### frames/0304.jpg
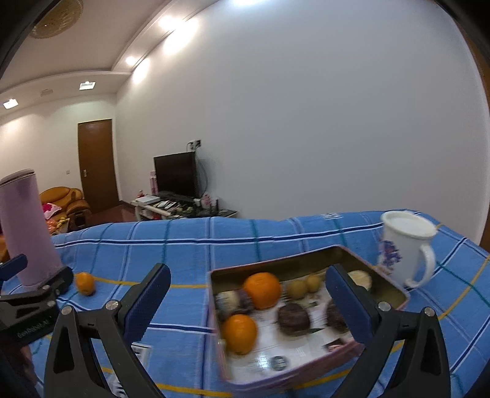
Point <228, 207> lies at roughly one hundred seventy-one centimetres from the camera.
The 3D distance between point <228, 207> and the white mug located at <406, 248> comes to one hundred fifty-eight centimetres.
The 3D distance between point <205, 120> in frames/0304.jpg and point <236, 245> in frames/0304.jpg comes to one hundred sixty-two centimetres.
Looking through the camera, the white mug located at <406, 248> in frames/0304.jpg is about eighteen centimetres away.
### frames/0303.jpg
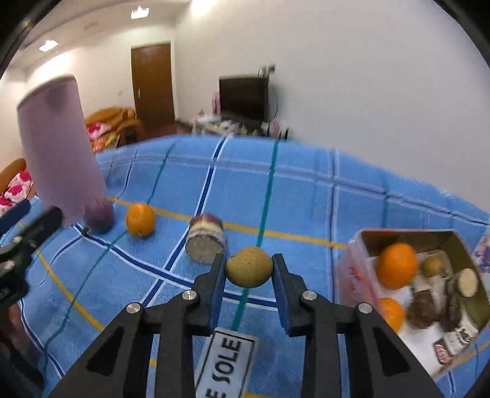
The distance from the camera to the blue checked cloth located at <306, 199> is twenty-one centimetres.
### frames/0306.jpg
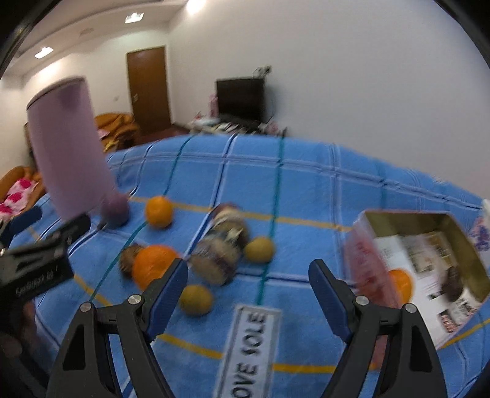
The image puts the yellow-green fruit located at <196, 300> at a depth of thirteen centimetres.
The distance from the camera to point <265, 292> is fifteen centimetres.
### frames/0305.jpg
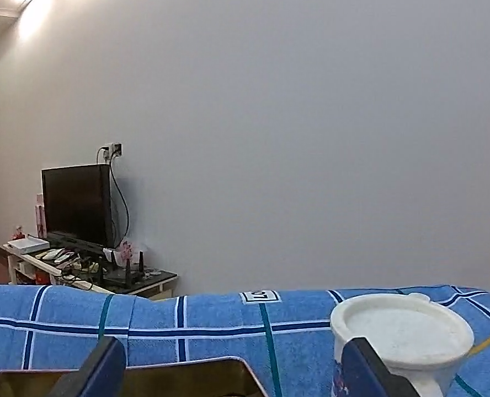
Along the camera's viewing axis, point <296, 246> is one hundred twenty-five centimetres out.
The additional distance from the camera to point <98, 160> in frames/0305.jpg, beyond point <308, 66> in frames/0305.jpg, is sixty-eight centimetres.
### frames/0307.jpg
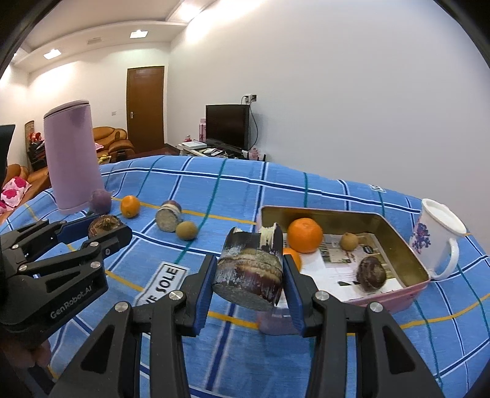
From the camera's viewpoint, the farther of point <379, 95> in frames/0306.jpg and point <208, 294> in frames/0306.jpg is point <379, 95> in frames/0306.jpg.
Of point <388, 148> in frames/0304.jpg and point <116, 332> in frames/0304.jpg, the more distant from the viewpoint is point <388, 148> in frames/0304.jpg.
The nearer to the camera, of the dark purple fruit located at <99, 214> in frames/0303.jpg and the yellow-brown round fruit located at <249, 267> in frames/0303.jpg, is the yellow-brown round fruit.
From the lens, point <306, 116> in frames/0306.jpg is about one hundred thirty centimetres away.
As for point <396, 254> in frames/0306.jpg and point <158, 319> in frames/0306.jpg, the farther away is point <396, 254> in frames/0306.jpg.
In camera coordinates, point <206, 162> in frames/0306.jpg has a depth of twenty-seven centimetres.
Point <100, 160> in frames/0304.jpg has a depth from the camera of three hundred eighteen centimetres.
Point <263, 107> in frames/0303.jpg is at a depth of one hundred forty-four centimetres.
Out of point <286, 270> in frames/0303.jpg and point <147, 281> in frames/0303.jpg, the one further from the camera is point <147, 281> in frames/0303.jpg.
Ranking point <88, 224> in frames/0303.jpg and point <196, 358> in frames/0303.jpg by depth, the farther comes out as point <88, 224> in frames/0303.jpg.
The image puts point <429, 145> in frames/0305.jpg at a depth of ninety-seven centimetres.
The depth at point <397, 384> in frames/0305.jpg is eight centimetres.
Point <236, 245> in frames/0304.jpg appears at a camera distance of thirty centimetres.
